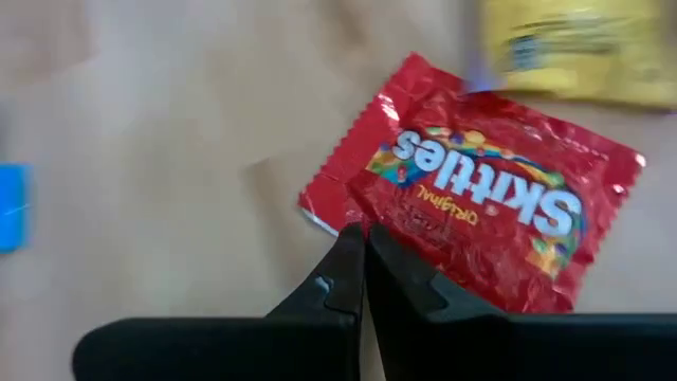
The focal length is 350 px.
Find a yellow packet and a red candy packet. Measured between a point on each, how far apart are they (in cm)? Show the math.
Yellow packet: at (577, 49), depth ≈ 10.7 cm
Red candy packet: at (492, 183), depth ≈ 10.2 cm
Difference across the image ≈ 5.2 cm
Depth difference = 10.7 - 10.2 = 0.5 cm
Straight-line distance = √(difference across the image² + depth difference²) = √(5.2² + 0.5²) = 5.2 cm
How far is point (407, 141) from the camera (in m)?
0.110
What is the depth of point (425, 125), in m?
0.111
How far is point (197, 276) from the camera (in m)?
0.104
